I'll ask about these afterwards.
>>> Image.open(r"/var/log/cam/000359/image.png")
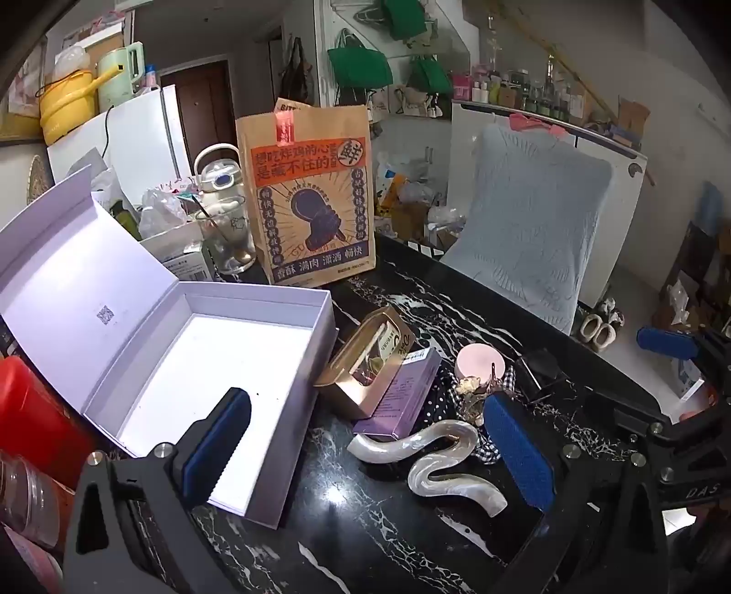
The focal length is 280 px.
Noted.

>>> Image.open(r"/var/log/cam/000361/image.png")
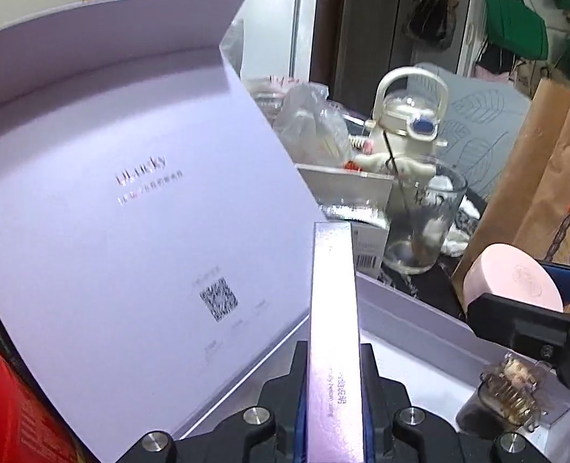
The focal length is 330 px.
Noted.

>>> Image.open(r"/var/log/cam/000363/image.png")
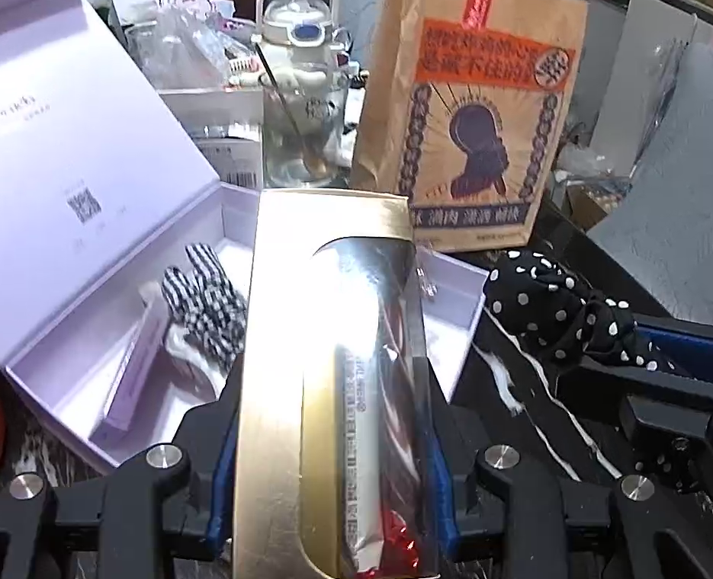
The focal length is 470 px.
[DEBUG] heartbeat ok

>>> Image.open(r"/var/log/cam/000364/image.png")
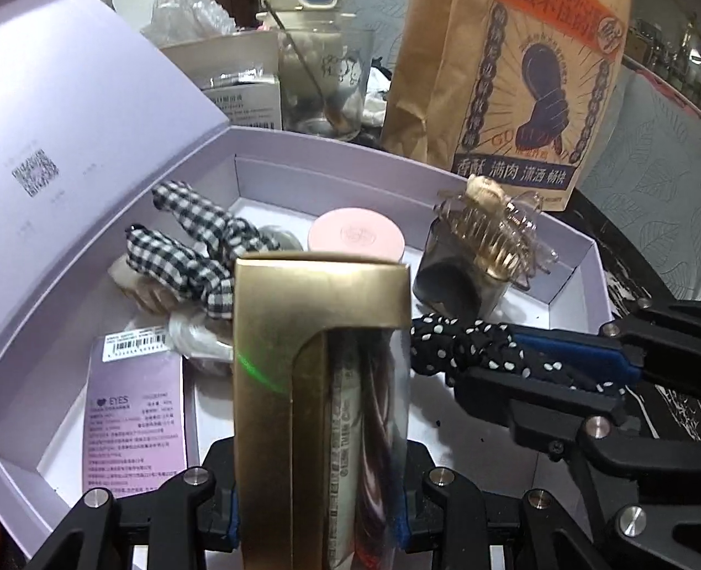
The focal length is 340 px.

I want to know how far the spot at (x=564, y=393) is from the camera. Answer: I'd estimate 7.6 cm.
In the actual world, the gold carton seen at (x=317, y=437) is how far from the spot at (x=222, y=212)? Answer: That's roughly 9.5 cm.
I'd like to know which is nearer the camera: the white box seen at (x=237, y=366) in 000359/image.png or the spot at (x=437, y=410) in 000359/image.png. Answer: That would be the spot at (x=437, y=410) in 000359/image.png.
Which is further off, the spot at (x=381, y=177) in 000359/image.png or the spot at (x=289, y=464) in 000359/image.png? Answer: The farther one is the spot at (x=381, y=177) in 000359/image.png.
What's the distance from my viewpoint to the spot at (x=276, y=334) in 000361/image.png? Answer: 20.0 cm.
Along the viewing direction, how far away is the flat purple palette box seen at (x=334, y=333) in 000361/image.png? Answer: The camera is 9.2 cm from the flat purple palette box seen at (x=334, y=333) in 000361/image.png.
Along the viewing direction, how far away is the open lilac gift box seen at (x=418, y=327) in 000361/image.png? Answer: That's 23.6 cm.
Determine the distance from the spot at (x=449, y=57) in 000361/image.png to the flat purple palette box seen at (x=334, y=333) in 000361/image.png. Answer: Estimated: 212.5 cm.
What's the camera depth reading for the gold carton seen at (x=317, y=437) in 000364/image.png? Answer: The camera is 6.2 cm from the gold carton seen at (x=317, y=437) in 000364/image.png.
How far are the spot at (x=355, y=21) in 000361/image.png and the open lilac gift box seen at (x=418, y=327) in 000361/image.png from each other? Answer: About 359.2 cm.
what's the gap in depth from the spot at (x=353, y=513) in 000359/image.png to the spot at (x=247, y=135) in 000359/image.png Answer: 5.3 cm behind.
